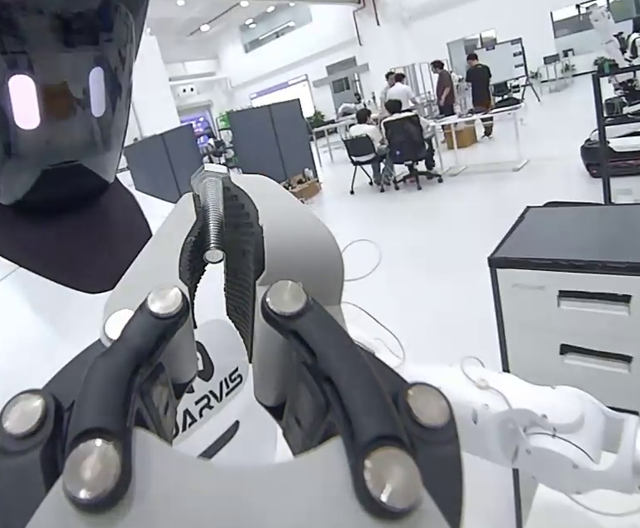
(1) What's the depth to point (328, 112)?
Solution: 6.39 m
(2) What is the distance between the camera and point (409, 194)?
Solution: 4.90 m
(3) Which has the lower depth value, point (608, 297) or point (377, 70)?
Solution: point (608, 297)
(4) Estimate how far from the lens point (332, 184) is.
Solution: 5.53 m
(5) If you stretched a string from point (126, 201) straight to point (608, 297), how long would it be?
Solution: 0.83 m
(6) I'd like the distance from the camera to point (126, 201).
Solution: 0.33 m
